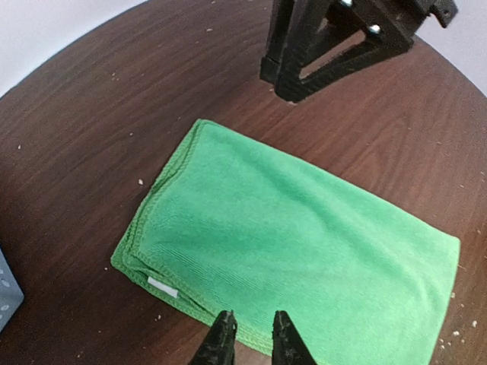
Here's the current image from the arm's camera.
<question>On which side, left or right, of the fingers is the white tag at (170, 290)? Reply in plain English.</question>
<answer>To grasp the white tag at (170, 290), the jaws have to slide left.</answer>
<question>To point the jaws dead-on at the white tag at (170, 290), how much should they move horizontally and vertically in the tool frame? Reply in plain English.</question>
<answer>The alignment correction needed for the white tag at (170, 290) in gripper coordinates is 0.061 m left and 0.052 m down.</answer>
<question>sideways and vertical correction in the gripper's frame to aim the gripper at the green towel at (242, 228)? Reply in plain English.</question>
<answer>To center the green towel at (242, 228) on the tool axis, the gripper moves 0.008 m left and 0.020 m down.</answer>
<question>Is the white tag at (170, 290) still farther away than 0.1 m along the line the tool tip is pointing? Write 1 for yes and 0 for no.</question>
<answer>0</answer>
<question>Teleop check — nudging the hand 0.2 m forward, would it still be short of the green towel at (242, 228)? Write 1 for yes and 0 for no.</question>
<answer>0</answer>
